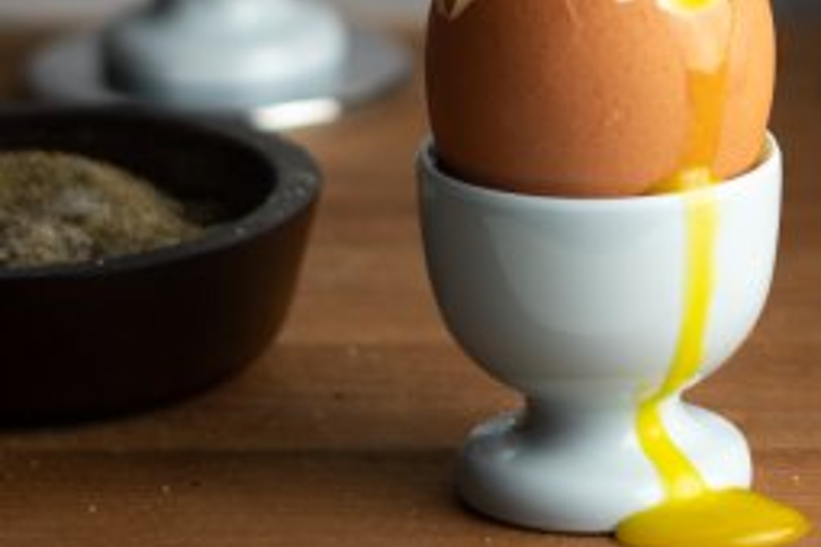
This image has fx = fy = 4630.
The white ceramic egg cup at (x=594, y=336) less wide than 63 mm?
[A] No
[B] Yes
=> [B] Yes
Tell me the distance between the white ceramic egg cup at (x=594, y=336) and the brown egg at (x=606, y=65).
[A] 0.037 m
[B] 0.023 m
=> [A] 0.037 m
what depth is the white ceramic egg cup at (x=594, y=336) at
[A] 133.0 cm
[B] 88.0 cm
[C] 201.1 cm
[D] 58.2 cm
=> [D] 58.2 cm
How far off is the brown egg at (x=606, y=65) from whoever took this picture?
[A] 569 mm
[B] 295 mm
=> [A] 569 mm
